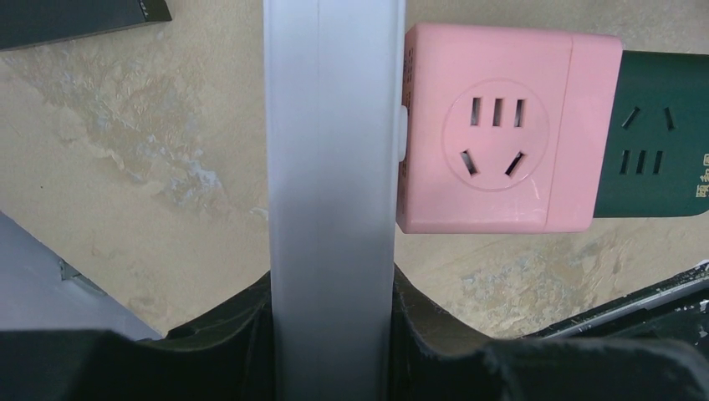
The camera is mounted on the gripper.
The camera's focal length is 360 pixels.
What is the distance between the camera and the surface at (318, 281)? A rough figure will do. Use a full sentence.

Looking through the camera, the surface at (318, 281) is about 8 centimeters away.

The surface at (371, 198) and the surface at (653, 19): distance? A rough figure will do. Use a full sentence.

In the real scene, the surface at (371, 198) and the surface at (653, 19) are separated by 21 centimeters, point to point.

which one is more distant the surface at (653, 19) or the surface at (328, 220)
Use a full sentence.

Looking at the surface at (653, 19) and the surface at (328, 220), the one further back is the surface at (653, 19).

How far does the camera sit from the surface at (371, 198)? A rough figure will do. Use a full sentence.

The surface at (371, 198) lies at roughly 8 centimeters from the camera.

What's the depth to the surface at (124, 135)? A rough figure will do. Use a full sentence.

The surface at (124, 135) appears at a camera distance of 24 centimeters.

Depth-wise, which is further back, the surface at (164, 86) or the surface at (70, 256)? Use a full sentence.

Of the pair the surface at (164, 86) and the surface at (70, 256), the one farther out is the surface at (70, 256).

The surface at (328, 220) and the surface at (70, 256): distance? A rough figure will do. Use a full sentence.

The surface at (328, 220) and the surface at (70, 256) are 31 centimeters apart.

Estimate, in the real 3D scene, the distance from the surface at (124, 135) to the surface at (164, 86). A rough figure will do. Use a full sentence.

The 3D distance between the surface at (124, 135) and the surface at (164, 86) comes to 5 centimeters.

